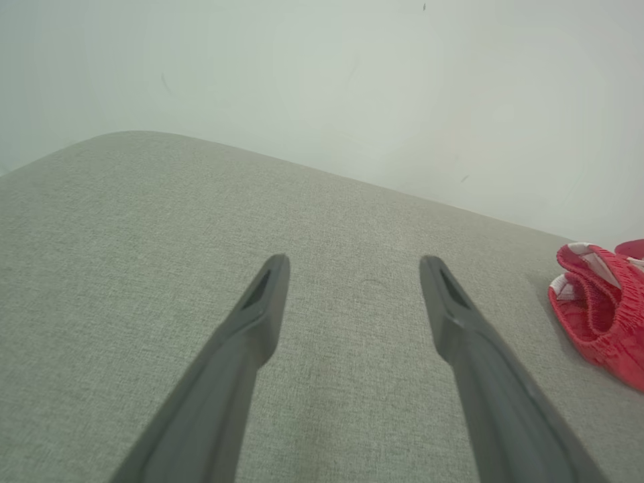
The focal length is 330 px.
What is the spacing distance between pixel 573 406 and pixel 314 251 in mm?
229

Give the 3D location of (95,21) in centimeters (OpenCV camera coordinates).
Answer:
(-37.8, -36.9, 55.9)

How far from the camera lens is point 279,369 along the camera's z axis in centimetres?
19.6

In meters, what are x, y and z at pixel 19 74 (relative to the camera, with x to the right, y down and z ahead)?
(-0.556, -0.308, 0.612)

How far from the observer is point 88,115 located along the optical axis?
64.3cm

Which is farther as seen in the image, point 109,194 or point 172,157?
point 172,157

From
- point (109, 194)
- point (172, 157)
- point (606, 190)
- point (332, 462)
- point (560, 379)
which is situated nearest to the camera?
point (332, 462)

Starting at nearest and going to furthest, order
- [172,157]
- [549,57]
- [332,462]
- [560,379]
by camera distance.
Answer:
[332,462], [560,379], [172,157], [549,57]

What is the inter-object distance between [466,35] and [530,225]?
0.404 metres

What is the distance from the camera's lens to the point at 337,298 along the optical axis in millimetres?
247

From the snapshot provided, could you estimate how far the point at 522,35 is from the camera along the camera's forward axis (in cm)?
51.3

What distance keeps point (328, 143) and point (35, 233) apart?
1.578ft

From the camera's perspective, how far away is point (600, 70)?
1.719 ft

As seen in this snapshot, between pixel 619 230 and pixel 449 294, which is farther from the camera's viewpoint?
pixel 619 230

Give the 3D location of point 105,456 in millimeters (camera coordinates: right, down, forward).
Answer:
(-101, 101, 149)

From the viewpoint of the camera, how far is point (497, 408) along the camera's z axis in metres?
0.062

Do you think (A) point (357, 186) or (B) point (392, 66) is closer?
(A) point (357, 186)

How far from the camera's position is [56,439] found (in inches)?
5.91

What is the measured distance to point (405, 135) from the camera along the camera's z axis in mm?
611

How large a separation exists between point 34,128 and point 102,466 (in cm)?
77.2

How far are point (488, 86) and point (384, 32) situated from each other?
0.666ft

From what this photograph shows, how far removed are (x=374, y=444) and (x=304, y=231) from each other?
0.614 ft

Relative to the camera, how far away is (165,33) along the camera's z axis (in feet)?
1.844
